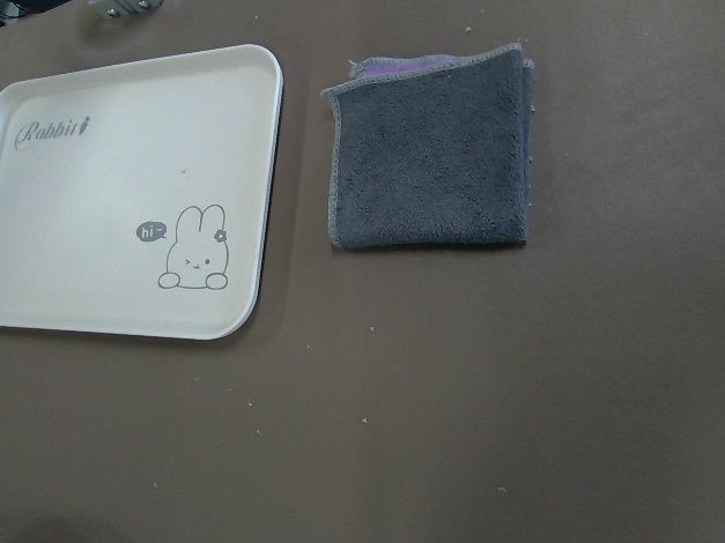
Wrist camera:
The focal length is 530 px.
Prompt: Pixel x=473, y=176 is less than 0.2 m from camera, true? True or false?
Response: false

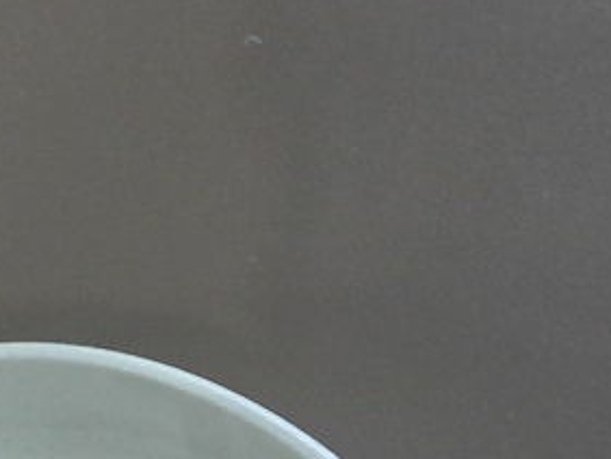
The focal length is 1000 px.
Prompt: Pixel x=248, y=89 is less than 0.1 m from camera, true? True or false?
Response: false

